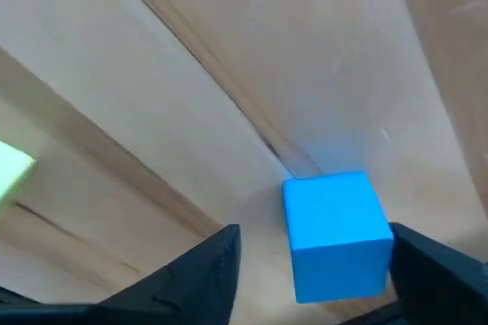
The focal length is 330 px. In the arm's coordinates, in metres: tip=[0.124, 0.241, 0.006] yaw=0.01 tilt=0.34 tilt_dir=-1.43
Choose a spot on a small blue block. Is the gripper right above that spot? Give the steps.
Small blue block: at (341, 235)
Where the gripper would land: (316, 236)
Gap right in the image ≈ 0.004 m
Gap up in the image ≈ 0.014 m
Image right, in the arm's axes = (cos(yaw), sin(yaw)) = (cos(0.01), sin(0.01)) = (1.000, 0.010)
Image up, in the arm's axes = (-sin(yaw), cos(yaw)) = (-0.010, 1.000)
Move = gap right * image right + gap up * image up = 0.004 * (1.000, 0.010) + 0.014 * (-0.010, 1.000) = (0.004, 0.014) m
Goal = tip + move = (0.124, 0.241) + (0.004, 0.014) = (0.128, 0.255) m
Length of the move = sqrt(0.004^2 + 0.014^2) = 0.015 m
Lined up (within 0.02 m)? 0.015 < 0.02, so yes
